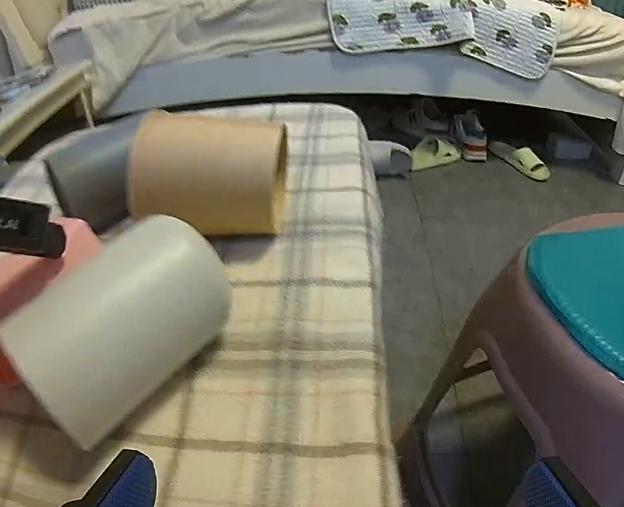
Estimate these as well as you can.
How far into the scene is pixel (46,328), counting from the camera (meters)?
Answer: 0.152 m
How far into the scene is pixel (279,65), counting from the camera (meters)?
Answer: 1.197 m
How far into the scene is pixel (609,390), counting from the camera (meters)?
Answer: 0.245 m
